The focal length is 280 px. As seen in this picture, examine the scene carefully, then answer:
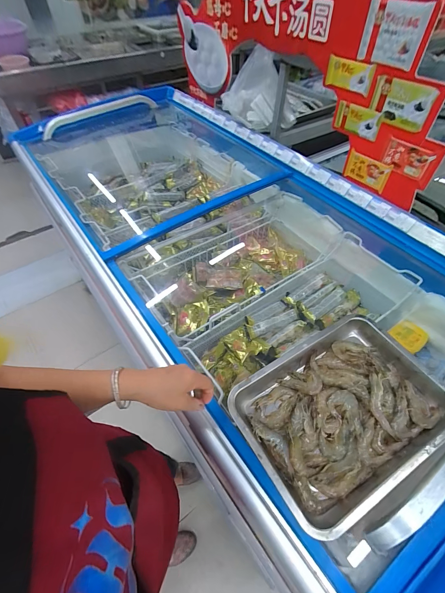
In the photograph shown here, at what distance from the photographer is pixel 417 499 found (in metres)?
0.385

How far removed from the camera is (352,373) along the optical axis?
1.839ft

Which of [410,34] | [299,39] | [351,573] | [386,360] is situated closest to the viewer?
[351,573]

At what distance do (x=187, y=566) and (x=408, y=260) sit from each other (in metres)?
1.497

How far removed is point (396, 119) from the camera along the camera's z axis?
2.667 ft

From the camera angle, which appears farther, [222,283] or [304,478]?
[222,283]

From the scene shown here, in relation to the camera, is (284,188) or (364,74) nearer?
(364,74)

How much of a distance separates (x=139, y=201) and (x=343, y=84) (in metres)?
0.900

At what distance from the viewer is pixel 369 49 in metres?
0.811

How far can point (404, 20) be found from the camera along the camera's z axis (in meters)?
0.715

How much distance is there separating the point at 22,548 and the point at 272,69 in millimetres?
1414

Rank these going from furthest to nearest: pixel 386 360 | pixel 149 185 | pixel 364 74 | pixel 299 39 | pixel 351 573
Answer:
pixel 149 185
pixel 299 39
pixel 364 74
pixel 386 360
pixel 351 573

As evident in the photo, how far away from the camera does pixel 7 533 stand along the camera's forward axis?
154 mm

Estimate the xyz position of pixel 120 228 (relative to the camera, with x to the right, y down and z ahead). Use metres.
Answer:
(-0.436, -0.281, 1.229)

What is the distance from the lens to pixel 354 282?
999 millimetres

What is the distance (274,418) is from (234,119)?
1.293 metres

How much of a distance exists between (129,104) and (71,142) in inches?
13.55

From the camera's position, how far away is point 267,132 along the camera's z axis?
49.58 inches

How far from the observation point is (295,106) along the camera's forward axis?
146.4 centimetres

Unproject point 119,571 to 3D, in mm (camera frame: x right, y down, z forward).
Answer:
(-94, 251, 230)

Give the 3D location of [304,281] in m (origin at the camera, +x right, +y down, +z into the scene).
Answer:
(0.309, -0.050, 1.047)

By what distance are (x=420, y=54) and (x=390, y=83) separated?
7.4cm

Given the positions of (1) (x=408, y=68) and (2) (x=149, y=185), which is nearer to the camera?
(1) (x=408, y=68)
